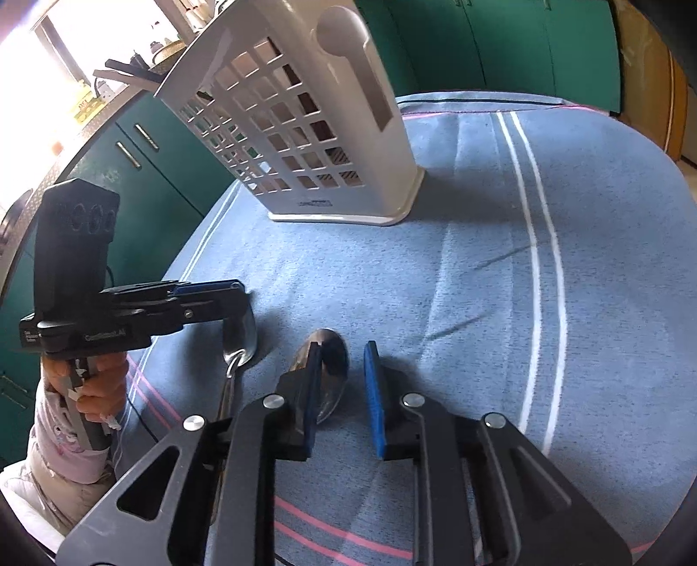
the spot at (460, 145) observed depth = 0.18 m
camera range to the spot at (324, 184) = 0.17 m
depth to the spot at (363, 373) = 0.13 m
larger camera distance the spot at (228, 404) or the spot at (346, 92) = The spot at (228, 404)
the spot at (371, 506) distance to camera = 0.09 m
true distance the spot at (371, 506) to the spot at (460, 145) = 0.25 m
